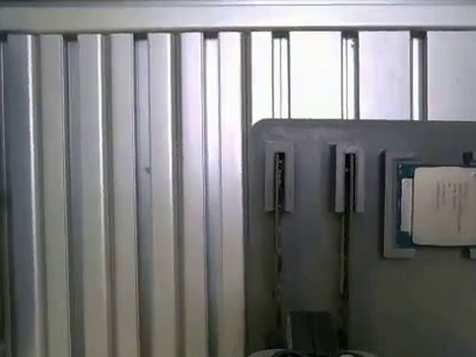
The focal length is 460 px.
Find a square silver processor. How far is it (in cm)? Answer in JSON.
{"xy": [446, 208], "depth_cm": 24.4}
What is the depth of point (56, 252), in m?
0.26
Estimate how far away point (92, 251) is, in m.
0.27
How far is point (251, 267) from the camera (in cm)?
26.2
